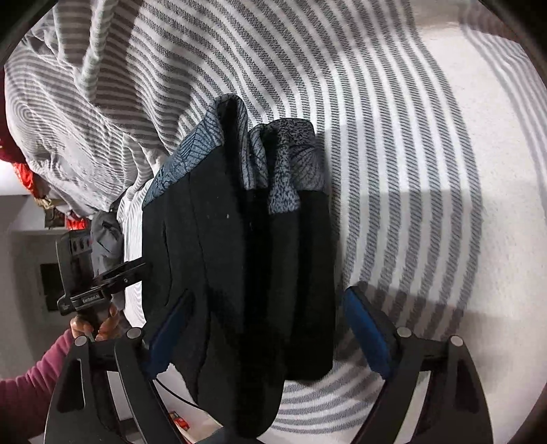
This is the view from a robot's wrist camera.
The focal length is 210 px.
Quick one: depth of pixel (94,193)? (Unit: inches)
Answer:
Roughly 20.4 in
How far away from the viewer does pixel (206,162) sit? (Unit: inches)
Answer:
Roughly 4.7 in
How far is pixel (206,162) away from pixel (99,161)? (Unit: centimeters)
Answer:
Roughly 42.1 cm
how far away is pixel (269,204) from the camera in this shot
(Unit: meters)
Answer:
Roughly 0.117 m
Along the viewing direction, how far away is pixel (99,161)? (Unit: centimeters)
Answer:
Roughly 33.7 cm
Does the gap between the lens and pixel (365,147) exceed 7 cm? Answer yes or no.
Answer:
Yes
